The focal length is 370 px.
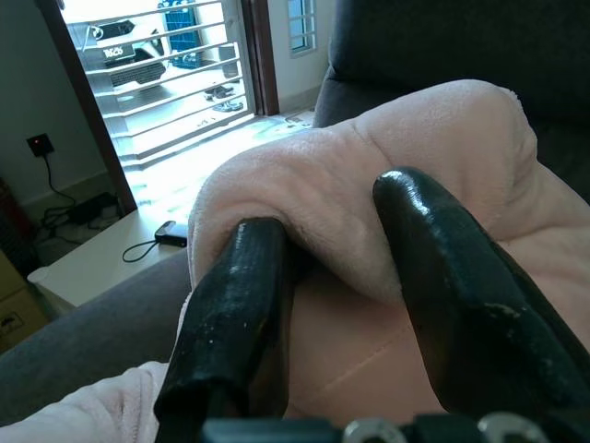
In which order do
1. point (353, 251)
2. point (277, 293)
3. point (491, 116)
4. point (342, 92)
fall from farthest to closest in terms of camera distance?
point (342, 92), point (491, 116), point (353, 251), point (277, 293)

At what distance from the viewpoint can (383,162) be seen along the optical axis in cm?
10.9

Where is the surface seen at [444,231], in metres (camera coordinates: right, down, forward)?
(0.028, 0.003, 0.067)

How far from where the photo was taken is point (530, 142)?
0.383 ft

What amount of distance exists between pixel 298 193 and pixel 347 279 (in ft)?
0.076

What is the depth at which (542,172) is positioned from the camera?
123mm

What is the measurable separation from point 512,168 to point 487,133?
13 millimetres

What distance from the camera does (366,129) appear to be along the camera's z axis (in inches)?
4.62

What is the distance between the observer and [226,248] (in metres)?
0.073

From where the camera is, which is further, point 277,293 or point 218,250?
point 218,250

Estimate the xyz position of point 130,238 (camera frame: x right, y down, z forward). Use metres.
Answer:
(-0.426, 0.064, 0.963)

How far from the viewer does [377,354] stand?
0.092m

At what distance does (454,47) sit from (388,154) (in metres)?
0.399

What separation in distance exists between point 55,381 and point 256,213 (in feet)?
1.295

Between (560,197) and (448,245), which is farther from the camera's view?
(560,197)

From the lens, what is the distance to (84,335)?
0.404 metres

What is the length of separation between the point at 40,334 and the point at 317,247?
0.468 metres

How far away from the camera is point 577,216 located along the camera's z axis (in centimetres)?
12.2

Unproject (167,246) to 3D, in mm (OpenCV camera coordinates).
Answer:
(-315, 82, 921)

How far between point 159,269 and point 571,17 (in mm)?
541

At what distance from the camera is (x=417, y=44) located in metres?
0.459

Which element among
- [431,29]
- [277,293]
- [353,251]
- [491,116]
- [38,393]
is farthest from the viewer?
[431,29]

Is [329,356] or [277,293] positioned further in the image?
[329,356]
